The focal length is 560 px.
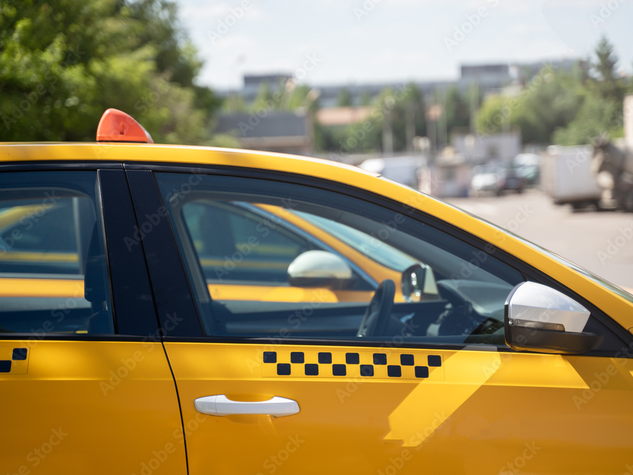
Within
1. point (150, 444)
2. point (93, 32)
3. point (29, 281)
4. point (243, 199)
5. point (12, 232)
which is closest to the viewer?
point (150, 444)

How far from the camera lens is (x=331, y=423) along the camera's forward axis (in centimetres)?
145

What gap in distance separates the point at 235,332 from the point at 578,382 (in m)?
1.20

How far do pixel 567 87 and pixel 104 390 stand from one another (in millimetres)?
9284

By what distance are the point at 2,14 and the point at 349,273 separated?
14.0 feet

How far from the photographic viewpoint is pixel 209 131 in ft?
89.7

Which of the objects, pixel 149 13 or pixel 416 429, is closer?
pixel 416 429

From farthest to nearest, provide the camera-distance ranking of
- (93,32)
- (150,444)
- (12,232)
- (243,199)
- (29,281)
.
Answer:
(93,32), (12,232), (29,281), (243,199), (150,444)

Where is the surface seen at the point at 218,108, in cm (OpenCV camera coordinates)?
(-478, -627, 2713)

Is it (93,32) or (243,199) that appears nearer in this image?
(243,199)

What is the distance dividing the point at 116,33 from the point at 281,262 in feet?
17.3

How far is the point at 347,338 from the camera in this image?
1577 millimetres

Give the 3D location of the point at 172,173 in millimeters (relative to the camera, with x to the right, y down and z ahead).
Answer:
(-425, -189, 1650)

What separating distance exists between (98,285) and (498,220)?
65.3 ft

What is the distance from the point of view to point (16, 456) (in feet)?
4.64

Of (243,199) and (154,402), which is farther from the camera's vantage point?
(243,199)

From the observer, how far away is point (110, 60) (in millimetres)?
8166

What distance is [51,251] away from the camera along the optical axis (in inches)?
194

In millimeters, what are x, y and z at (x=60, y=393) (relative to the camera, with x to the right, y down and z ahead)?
(-658, 402, 1440)

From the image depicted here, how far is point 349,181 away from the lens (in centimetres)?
163

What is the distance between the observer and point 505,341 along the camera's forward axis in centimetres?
158

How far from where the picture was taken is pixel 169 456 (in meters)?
1.42

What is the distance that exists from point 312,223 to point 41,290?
2074 millimetres
